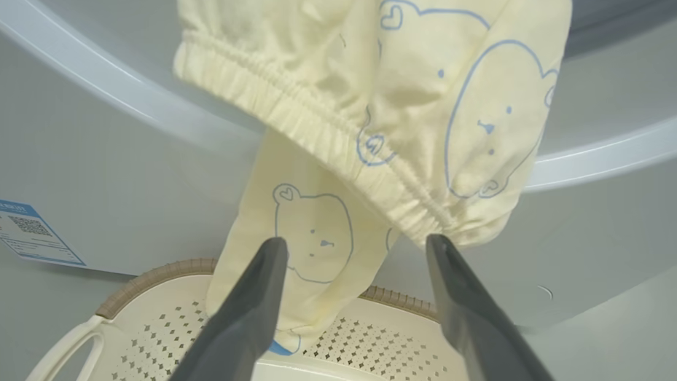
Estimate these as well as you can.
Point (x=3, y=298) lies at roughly three hundred forty-six millimetres from the camera.
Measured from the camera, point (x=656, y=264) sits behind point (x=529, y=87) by one hundred fifty-four millimetres.
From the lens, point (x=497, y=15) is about one hundred twenty-four millimetres away.
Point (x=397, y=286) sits two hundred ninety-three millimetres from the camera.
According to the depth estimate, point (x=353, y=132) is one hundred thirty-nine millimetres from the camera.
